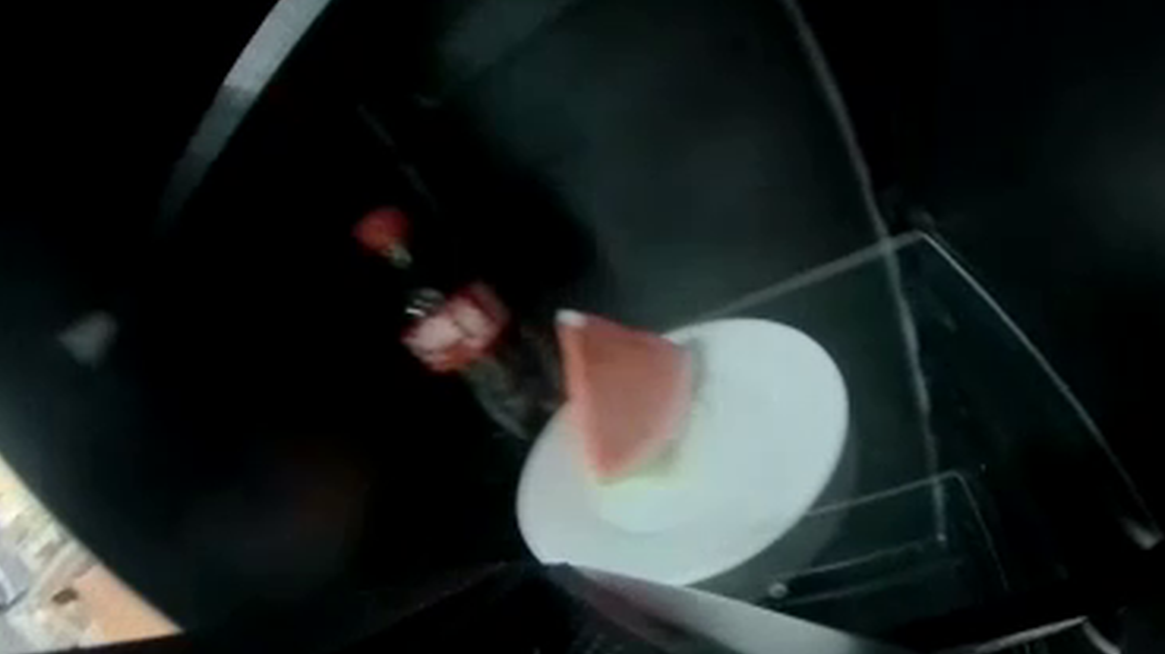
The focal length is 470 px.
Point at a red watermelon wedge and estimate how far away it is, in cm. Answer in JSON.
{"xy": [626, 390], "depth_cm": 20.1}
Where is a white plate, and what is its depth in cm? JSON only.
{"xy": [699, 450], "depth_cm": 19.2}
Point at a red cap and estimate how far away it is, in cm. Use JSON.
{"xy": [383, 232], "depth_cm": 25.2}
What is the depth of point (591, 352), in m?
0.198
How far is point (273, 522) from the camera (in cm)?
19.1
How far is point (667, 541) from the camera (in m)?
0.164
